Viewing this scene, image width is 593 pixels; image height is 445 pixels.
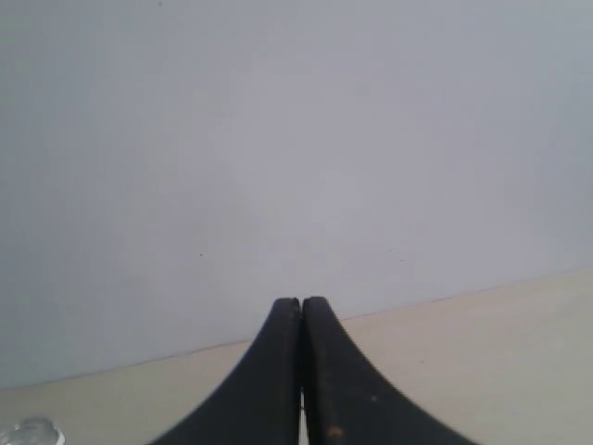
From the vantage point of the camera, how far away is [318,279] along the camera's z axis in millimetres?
767

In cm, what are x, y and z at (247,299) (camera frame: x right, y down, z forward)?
(-8.1, 16.7, 78.0)

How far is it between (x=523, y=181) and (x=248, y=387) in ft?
2.41

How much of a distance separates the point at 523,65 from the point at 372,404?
2.276 ft

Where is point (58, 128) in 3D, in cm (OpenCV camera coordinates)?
(-35.3, -11.0, 68.8)

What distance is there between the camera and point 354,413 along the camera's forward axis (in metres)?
0.07

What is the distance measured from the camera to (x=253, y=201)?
0.73m

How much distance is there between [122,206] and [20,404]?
387 mm

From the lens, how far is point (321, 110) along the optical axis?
67.5 centimetres

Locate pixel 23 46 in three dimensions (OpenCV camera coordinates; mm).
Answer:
(-380, -217, 644)

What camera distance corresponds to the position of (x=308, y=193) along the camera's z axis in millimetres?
721

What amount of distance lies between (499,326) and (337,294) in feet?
0.82

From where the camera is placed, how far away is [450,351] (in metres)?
0.64

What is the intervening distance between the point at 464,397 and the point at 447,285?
9.40 inches

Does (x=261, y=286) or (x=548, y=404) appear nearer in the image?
(x=548, y=404)

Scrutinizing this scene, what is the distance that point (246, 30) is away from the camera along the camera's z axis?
2.084ft

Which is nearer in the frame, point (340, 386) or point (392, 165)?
point (340, 386)

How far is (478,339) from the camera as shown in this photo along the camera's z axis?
65.2 cm

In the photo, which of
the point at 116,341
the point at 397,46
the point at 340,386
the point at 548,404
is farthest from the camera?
the point at 116,341

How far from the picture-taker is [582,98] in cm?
66.7

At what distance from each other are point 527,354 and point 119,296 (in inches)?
24.66

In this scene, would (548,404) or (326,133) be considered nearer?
(548,404)

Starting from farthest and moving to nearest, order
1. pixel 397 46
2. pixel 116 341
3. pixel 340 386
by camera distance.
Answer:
pixel 116 341 > pixel 397 46 > pixel 340 386
